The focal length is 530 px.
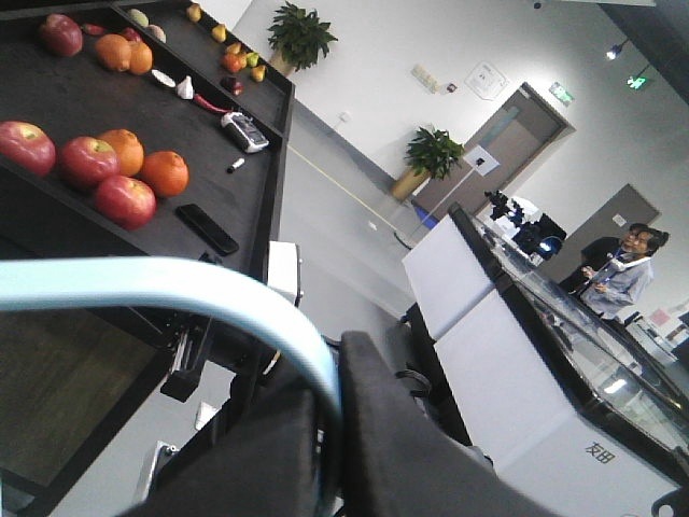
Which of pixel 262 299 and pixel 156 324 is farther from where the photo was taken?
pixel 156 324

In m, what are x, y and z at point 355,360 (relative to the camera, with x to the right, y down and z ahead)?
(0.004, 0.024, 0.101)

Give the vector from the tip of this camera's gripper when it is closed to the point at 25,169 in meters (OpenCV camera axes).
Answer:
(-0.445, -0.126, 0.657)

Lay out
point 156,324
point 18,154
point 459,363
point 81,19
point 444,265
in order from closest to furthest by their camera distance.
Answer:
point 156,324
point 18,154
point 81,19
point 459,363
point 444,265

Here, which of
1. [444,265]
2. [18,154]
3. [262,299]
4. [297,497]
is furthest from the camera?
[444,265]

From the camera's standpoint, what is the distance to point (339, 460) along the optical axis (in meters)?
0.129

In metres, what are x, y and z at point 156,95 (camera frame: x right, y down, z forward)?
(-0.539, -0.432, 1.643)

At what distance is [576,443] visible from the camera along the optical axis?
6.865 feet

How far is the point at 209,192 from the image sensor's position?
53.55 inches

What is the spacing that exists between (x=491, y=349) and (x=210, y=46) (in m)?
2.062

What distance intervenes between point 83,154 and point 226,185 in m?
0.568

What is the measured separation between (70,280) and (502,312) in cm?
274.1

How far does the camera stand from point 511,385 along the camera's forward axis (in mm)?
2345

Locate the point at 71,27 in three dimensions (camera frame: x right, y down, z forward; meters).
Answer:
(-0.654, -0.524, 1.346)

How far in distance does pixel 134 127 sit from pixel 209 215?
34.4 cm

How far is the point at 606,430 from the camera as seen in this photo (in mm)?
2070

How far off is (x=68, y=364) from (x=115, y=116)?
63.1 cm

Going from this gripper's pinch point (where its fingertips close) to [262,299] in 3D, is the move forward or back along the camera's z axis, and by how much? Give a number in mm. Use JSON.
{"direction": "back", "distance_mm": 25}

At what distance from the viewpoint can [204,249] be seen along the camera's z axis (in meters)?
1.114

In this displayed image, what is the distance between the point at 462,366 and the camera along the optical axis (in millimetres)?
2676

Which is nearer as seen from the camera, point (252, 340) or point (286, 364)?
point (286, 364)

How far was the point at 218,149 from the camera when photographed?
1653mm

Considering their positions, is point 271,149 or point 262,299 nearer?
point 262,299

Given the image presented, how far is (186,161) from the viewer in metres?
1.418

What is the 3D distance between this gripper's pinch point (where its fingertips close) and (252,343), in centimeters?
35.4

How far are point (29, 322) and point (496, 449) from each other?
1.909 metres

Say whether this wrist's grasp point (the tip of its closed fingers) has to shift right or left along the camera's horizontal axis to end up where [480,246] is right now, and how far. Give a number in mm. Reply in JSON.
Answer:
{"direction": "right", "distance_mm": 871}
